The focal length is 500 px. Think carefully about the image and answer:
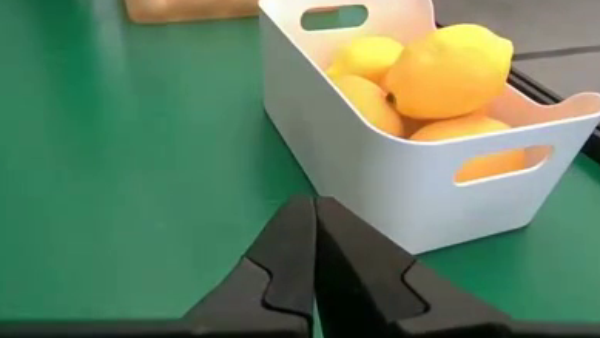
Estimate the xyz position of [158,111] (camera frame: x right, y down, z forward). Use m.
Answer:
(-0.105, -0.042, 0.356)

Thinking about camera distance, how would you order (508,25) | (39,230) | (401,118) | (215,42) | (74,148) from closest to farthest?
(39,230) < (401,118) < (74,148) < (215,42) < (508,25)

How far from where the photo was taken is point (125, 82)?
0.385 m

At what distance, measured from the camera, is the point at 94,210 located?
27.1cm

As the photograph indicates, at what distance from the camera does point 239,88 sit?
1.294ft

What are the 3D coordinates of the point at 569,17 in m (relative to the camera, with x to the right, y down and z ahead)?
(1.709, -0.964, 3.173)

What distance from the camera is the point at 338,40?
0.382m

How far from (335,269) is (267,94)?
0.281 metres

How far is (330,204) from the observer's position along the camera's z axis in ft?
0.336

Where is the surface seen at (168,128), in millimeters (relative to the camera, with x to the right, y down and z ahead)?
(-92, -28, 342)

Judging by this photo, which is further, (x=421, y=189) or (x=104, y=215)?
(x=104, y=215)

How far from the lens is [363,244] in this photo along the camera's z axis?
0.082 m

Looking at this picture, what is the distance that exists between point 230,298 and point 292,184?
0.245 metres

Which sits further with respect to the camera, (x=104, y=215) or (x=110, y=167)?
(x=110, y=167)

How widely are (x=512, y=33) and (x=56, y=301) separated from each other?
309.5cm

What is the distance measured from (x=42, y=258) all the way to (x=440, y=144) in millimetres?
198

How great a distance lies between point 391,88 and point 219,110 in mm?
139

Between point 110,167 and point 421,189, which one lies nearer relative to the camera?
point 421,189

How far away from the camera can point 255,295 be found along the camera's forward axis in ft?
0.209

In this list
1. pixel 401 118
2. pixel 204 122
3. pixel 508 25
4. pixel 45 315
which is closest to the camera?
pixel 45 315

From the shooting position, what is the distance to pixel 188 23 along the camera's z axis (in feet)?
1.609

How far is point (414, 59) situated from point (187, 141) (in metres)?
0.157

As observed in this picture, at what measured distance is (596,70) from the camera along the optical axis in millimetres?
2578
